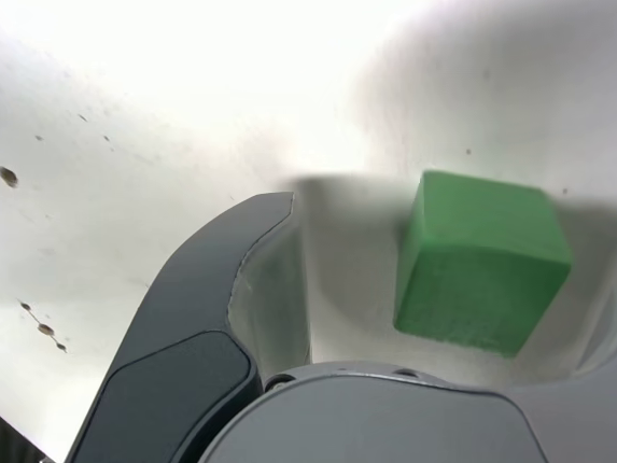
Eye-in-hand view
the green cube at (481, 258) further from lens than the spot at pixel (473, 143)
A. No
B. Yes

A

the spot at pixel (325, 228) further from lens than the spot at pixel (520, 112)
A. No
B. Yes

B

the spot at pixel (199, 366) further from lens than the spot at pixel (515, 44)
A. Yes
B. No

B

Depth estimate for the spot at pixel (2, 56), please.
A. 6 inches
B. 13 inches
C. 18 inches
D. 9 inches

A

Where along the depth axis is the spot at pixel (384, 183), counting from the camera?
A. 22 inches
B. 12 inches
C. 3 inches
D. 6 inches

D

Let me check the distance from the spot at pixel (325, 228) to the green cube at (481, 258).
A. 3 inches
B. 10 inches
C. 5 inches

A

